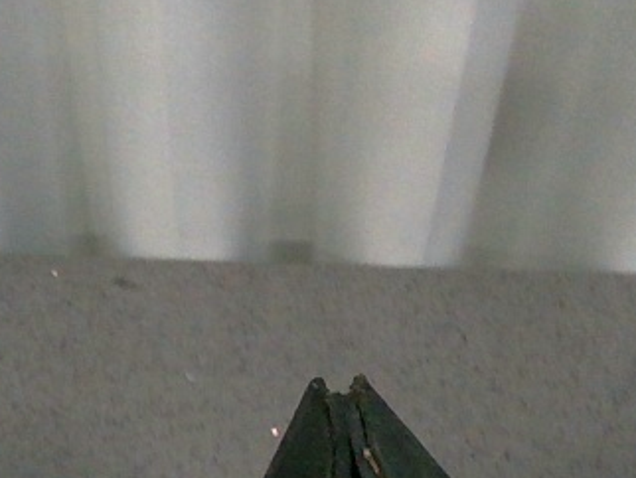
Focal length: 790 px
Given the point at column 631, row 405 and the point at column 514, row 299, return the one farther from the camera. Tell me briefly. The point at column 514, row 299, I'd say.
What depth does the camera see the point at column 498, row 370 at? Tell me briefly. About 443 millimeters.
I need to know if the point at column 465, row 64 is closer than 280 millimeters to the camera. no
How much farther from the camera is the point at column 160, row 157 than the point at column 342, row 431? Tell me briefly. Close to 358 millimeters.
